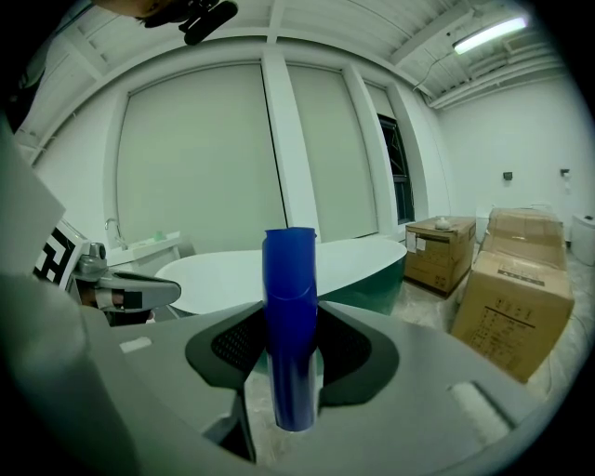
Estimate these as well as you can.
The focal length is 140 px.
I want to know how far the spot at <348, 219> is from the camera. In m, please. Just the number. 1.290
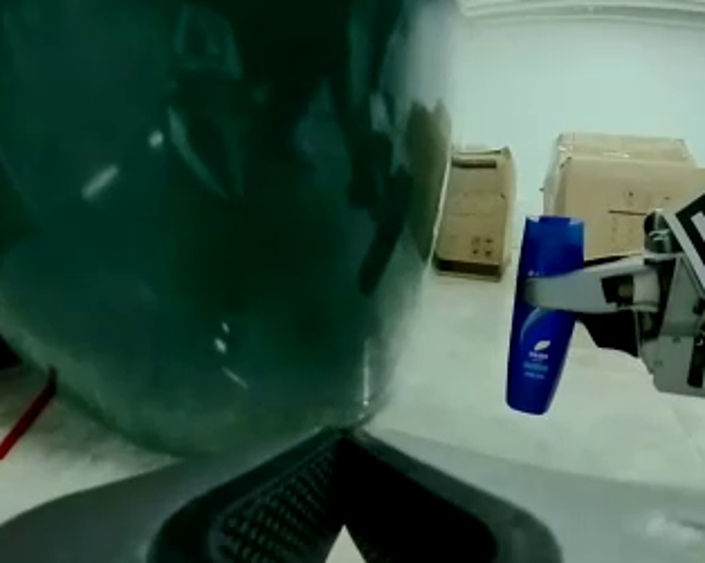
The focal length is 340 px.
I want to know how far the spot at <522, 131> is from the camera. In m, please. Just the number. 3.021
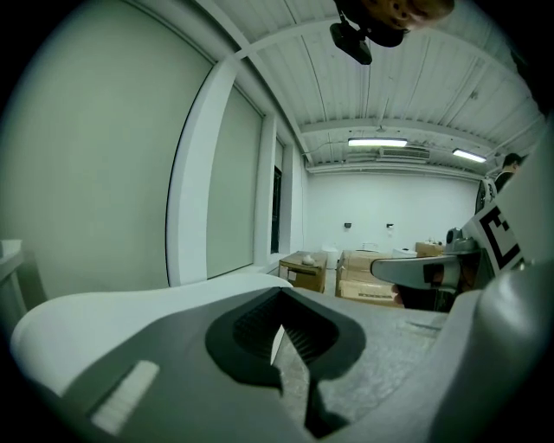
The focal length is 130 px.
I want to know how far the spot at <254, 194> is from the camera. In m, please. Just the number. 1.560
